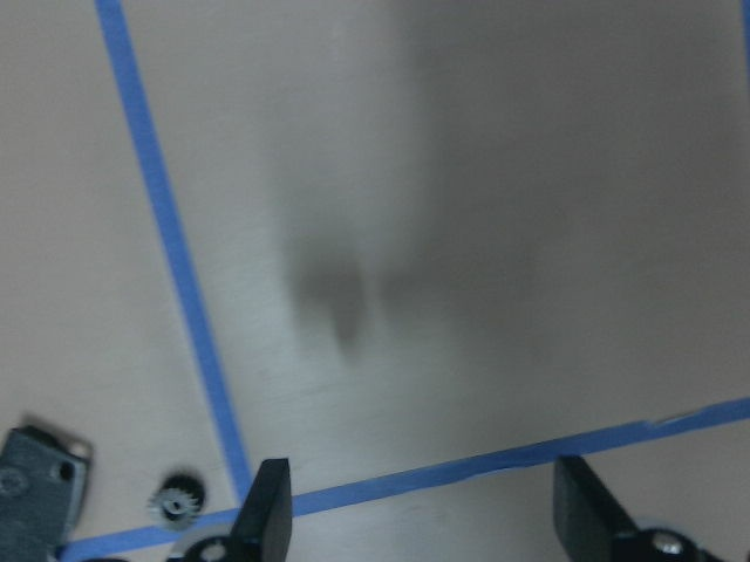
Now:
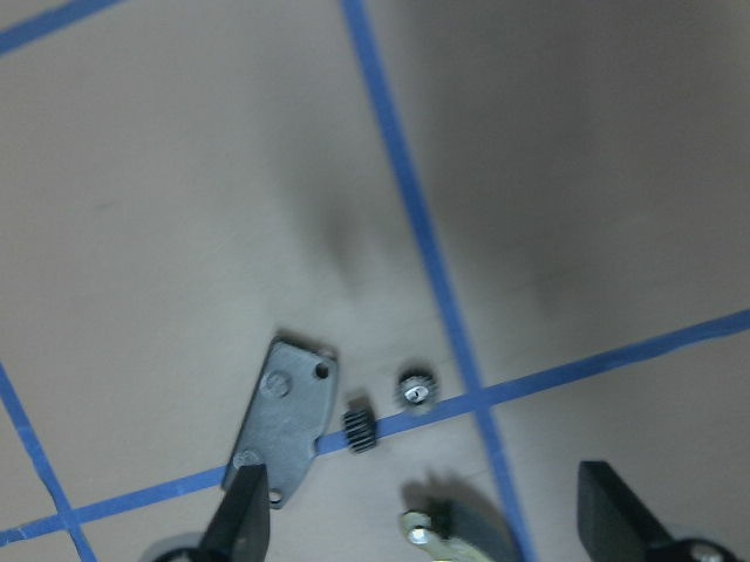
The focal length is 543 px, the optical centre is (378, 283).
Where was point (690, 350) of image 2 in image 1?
[486, 480]
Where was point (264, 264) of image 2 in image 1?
[13, 339]
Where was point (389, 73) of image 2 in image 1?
[170, 143]
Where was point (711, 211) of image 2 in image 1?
[512, 332]
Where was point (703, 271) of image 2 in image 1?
[502, 395]
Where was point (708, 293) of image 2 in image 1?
[506, 419]
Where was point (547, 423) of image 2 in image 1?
[328, 547]
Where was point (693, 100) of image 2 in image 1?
[496, 212]
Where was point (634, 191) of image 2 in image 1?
[431, 302]
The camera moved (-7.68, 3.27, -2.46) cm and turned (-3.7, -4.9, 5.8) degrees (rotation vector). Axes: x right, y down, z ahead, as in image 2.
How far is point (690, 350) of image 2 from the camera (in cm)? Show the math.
Same point in image 1: (486, 480)
Lens distortion: small
Without the rotation = (486, 480) rotated by (3.7, 4.9, -5.8) degrees = (550, 431)
Disparity in x = 550 - 690 = -140 px
Pixels from centre = 550 - 378 = 172 px
Depth = (focal length * move right - pixels from centre * move ahead) / disparity = (543 * (-7.68) - 172 * (-2.46)) / (-140) = (-4170.24 - (-423.12)) / (-140) = -3747.12 / (-140) = 26.8 cm
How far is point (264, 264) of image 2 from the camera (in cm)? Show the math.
Same point in image 1: (13, 339)
Lens distortion: small
Without the rotation = (13, 339) rotated by (3.7, 4.9, -5.8) degrees = (84, 334)
Disparity in x = 84 - 264 = -180 px
Pixels from centre = 84 - 378 = -294 px
Depth = (focal length * move right - pixels from centre * move ahead) / disparity = (543 * (-7.68) - (-294) * (-2.46)) / (-180) = (-4170.24 - 723.24) / (-180) = -4893.48 / (-180) = 27.2 cm
